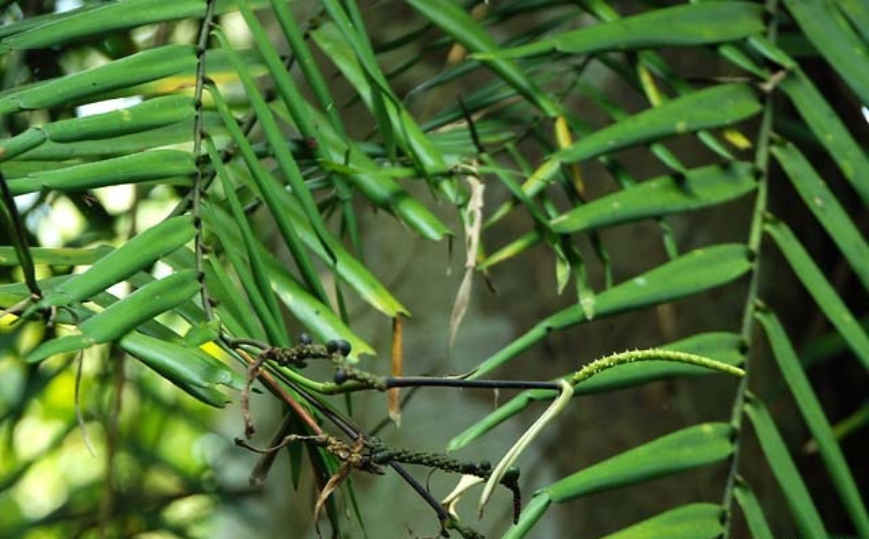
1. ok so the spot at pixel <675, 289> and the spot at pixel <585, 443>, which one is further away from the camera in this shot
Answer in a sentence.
Checking the spot at pixel <675, 289> against the spot at pixel <585, 443>, the farther from the camera turns out to be the spot at pixel <585, 443>.
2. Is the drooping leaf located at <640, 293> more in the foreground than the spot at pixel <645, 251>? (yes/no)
yes
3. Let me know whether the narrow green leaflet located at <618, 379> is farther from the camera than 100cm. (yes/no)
no
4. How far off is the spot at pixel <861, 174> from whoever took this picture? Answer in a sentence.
Seen from the camera, the spot at pixel <861, 174> lies at a depth of 86.5cm.
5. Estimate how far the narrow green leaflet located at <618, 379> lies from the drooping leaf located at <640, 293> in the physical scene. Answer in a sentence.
distance from the drooping leaf located at <640, 293> to the narrow green leaflet located at <618, 379> is roughly 5.0cm
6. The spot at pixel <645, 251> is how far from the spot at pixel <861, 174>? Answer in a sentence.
As the crow flies, the spot at pixel <861, 174> to the spot at pixel <645, 251> is 20.5cm.
